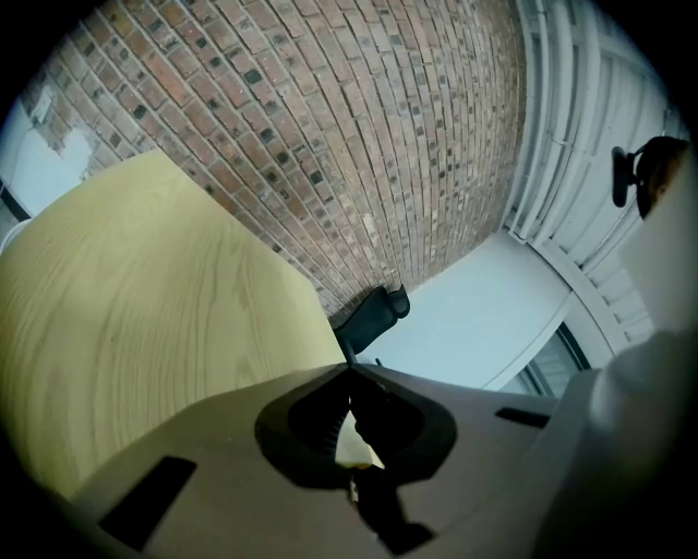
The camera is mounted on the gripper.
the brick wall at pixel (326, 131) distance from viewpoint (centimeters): 43.6
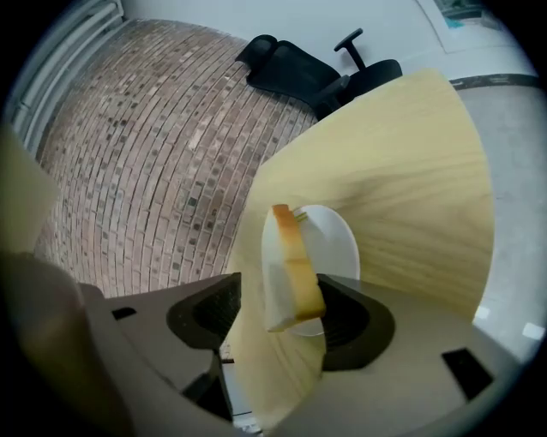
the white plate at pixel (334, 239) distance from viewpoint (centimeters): 13.4
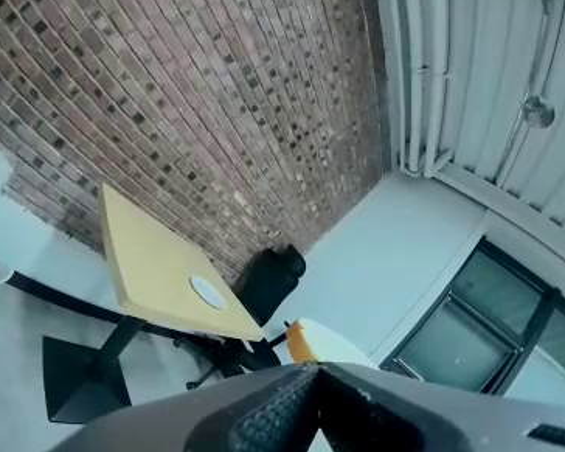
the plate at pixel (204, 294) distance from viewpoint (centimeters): 77.5
